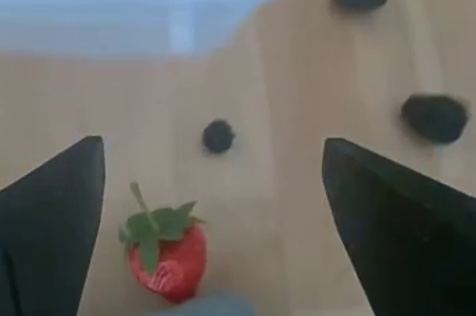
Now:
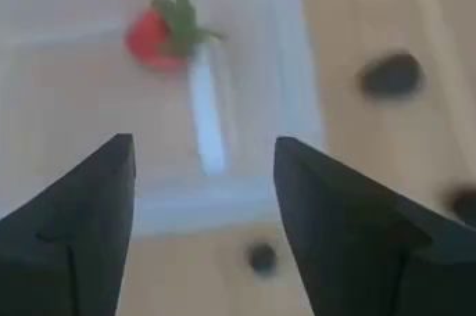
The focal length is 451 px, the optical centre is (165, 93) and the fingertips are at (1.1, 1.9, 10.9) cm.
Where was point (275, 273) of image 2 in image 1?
[228, 155]
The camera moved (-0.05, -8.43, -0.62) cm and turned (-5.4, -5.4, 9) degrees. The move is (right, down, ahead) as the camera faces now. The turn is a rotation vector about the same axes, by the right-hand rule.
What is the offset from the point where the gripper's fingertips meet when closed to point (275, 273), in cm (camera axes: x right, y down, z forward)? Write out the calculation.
Same point in image 1: (228, 155)
Lens distortion: small
With the camera's turn undone = (228, 155) rotated by (5.4, 5.4, -9) degrees = (277, 99)
Parallax in y = 99 - 273 = -174 px
Pixels from centre = 99 - 93 = 6 px
Depth = (focal length * move down - pixels from centre * move ahead) / parallax = (451 * (-8.43) - 6 * (-0.62)) / (-174) = (-3801.93 - (-3.72)) / (-174) = -3798.21 / (-174) = 21.8 cm
Right of the camera = (x - centre x) * depth / focal length = (275 - 165) * 21.8 / 451 = 5.3 cm
Down from the camera = (y - centre y) * depth / focal length = (273 - 93) * 21.8 / 451 = 8.7 cm
From the fingertips = (right, down, depth) - fingertips = (5.3, 8.7, 21.8) - (1.1, 1.9, 10.9) = (4.2, 6.8, 10.9) cm
Between the fingers? no
